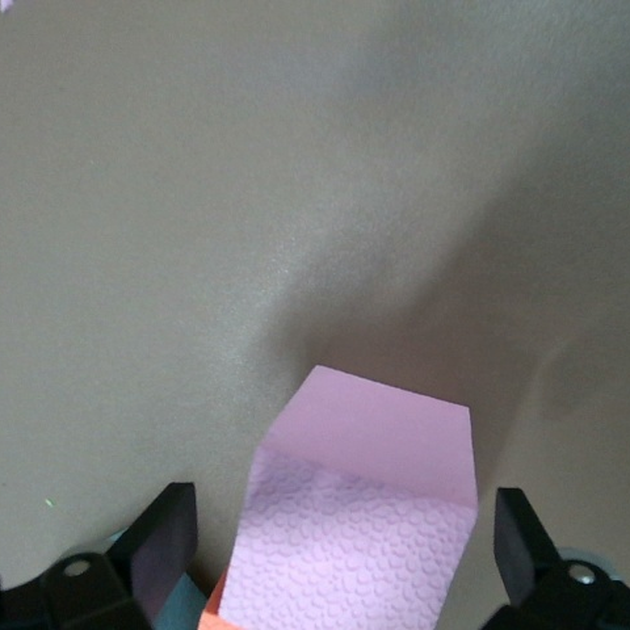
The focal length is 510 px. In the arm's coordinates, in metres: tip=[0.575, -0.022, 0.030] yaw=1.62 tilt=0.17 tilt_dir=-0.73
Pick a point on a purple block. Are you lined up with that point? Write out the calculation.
Purple block: pixel (357, 519)
Where the gripper would land: (346, 512)
Gap right in the image ≈ 0.009 m
Gap up in the image ≈ 0.017 m
Image right, in the arm's axes = (cos(yaw), sin(yaw)) = (cos(1.62), sin(1.62)) = (-0.049, 0.999)
Image up, in the arm's axes = (-sin(yaw), cos(yaw)) = (-0.999, -0.049)
Move = gap right × image right + gap up × image up = 0.009 × (-0.049, 0.999) + 0.017 × (-0.999, -0.049) = (-0.017, 0.008) m
New position = tip + move = (0.575, -0.022) + (-0.017, 0.008) = (0.558, -0.014) m
Distance to move = √((-0.017)² + 0.008²) = 0.019 m
Lined up (within 0.02 m)? 0.019 < 0.02, so yes
